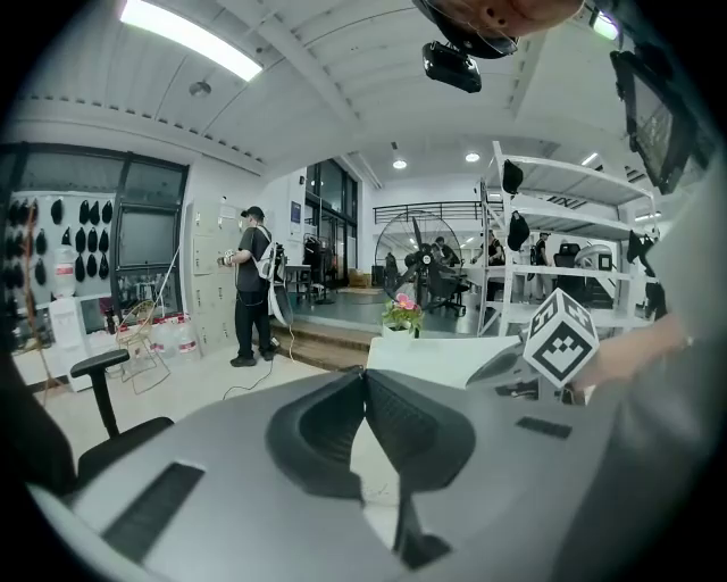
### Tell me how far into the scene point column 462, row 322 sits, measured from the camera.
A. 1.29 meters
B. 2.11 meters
B

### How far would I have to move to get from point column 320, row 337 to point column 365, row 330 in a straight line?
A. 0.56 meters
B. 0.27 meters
A

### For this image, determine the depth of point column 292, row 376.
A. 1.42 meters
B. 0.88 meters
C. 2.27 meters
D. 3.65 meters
A

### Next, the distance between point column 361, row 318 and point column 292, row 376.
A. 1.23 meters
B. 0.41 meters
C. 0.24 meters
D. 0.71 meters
A

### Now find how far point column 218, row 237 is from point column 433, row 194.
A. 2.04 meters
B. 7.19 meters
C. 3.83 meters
B

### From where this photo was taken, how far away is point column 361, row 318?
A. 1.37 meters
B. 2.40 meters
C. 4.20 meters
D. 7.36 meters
B

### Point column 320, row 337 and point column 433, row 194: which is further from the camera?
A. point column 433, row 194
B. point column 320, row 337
A

